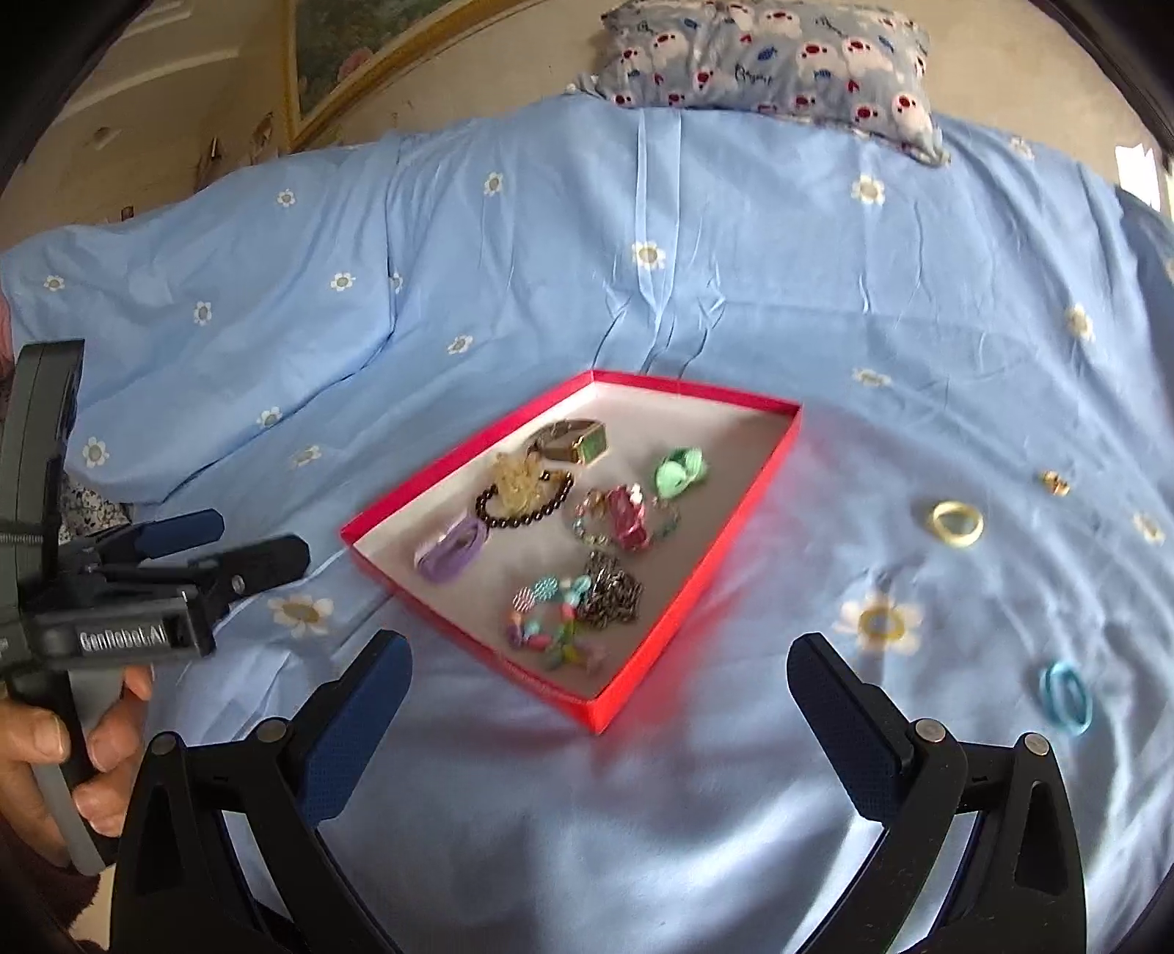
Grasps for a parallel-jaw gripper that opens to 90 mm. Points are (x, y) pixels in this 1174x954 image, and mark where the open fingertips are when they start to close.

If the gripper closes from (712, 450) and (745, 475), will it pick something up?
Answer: No

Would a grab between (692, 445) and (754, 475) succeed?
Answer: No

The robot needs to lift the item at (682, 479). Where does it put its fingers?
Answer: [[656, 462], [717, 497]]

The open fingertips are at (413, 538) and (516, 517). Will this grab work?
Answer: No

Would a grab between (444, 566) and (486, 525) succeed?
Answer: No

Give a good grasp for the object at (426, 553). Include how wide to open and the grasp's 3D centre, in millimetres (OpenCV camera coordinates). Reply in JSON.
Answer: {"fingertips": [[409, 556], [517, 534]], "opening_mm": 73, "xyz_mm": [-84, 26, 272]}

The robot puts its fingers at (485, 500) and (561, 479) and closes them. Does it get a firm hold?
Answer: Yes

